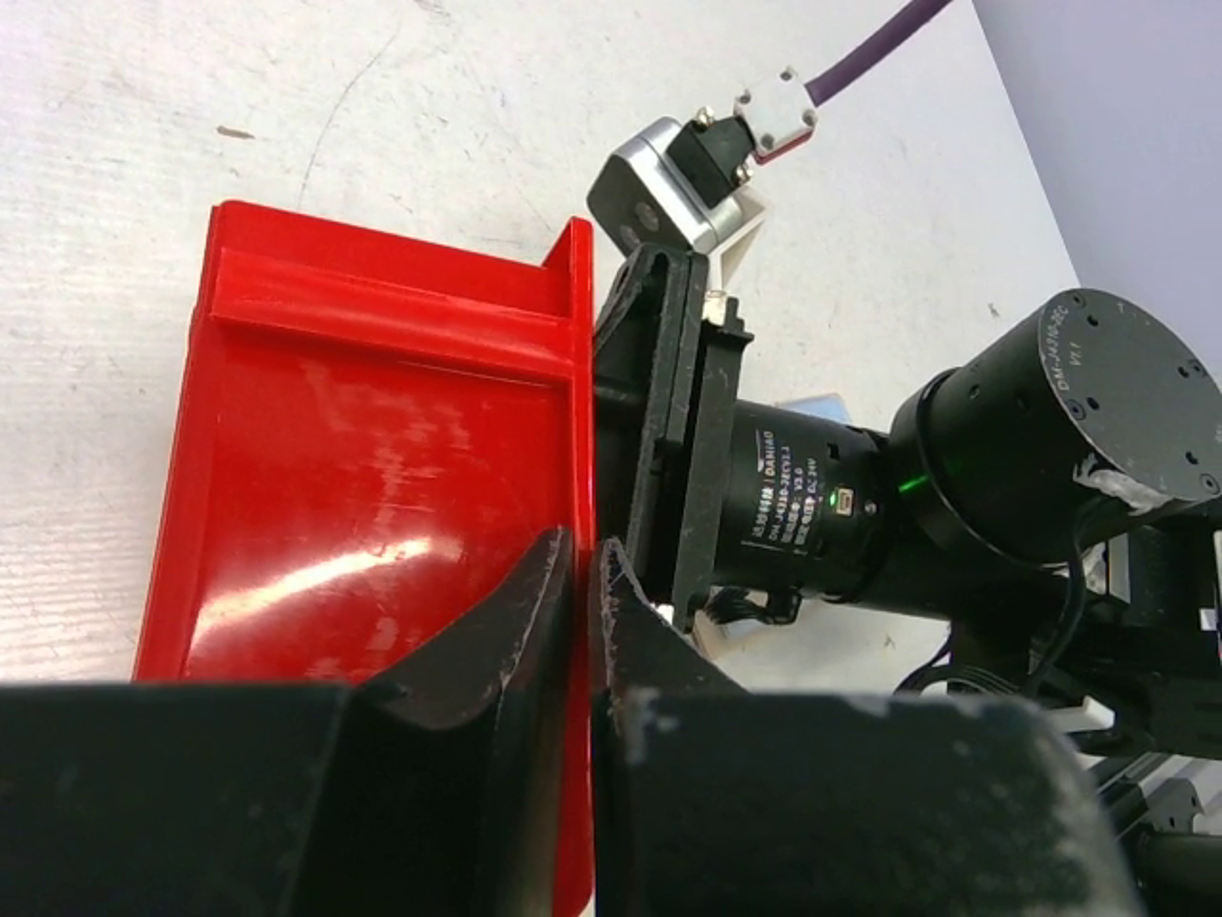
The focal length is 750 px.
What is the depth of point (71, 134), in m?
0.243
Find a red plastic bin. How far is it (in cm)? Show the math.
Position in the image: (384, 434)
Edge pixels: (175, 440), (590, 461)
Size in the image = sqrt((590 - 175)^2 + (461 - 440)^2) = 416 px
True size: about 7.7 cm
Distance from the camera = focal length * true size / size in the image = 750 * 7.7 / 416 = 13.9 cm
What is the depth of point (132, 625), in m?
0.213
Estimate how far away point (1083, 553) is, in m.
0.197
